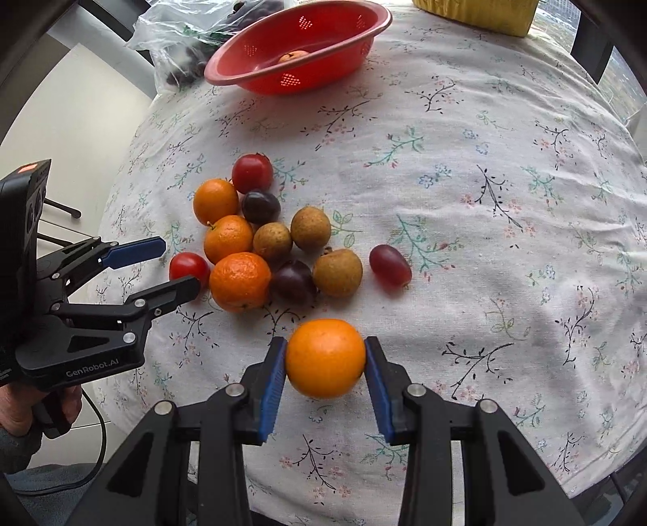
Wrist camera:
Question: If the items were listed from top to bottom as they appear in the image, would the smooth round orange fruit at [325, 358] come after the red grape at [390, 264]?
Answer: yes

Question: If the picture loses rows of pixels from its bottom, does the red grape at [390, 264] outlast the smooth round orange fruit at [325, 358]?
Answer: yes

